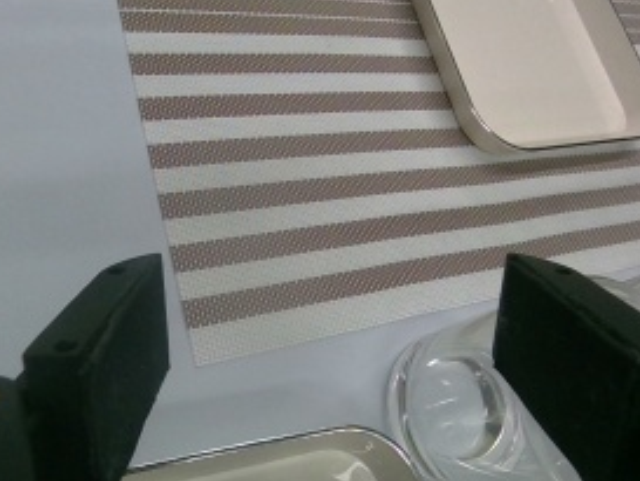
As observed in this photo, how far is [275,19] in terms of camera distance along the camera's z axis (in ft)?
0.850

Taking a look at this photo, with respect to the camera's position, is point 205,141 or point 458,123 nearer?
point 205,141

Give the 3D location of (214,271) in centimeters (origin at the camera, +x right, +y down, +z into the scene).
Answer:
(-4.3, 1.2, 20.3)

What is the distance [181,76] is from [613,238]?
253 mm

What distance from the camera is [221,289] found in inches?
7.92

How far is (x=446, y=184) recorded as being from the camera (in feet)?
0.875

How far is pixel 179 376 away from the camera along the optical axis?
18.4 centimetres

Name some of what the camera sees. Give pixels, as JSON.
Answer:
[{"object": "clear glass", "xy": [455, 404]}]

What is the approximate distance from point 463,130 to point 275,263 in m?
0.138

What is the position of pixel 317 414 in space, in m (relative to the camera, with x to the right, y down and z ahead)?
(-0.001, 0.069, 0.200)

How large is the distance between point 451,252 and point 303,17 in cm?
14.2

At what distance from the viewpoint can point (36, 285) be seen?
175 mm

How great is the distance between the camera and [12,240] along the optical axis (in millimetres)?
176

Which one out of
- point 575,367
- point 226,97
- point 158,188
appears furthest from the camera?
point 226,97

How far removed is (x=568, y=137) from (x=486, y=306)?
0.132m

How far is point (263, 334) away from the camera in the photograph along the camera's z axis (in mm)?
202

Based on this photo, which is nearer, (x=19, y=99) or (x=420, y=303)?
(x=19, y=99)

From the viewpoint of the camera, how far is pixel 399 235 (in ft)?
0.801
